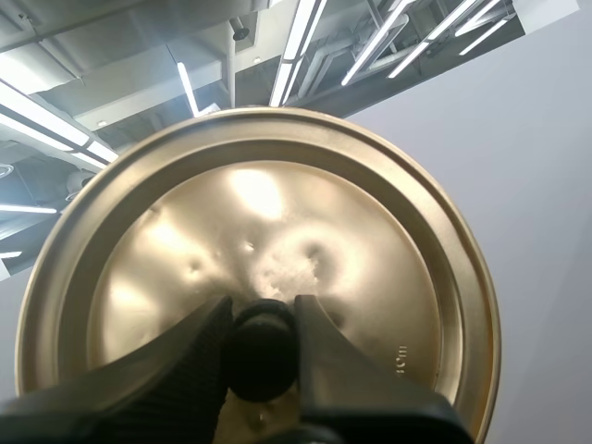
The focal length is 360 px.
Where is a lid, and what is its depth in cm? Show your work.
Pixel: (250, 203)
Edge pixels: (48, 238), (491, 285)
Size in pixels = √((491 − 48)² + (285 − 238)²) = 445 px
Real size ≈ 18.0 cm
Depth = focal length × real size / size in pixels = 360 × 18.0 / 445 = 14.6 cm
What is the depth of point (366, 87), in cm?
495.4
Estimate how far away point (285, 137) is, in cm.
15.3
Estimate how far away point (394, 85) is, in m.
5.01
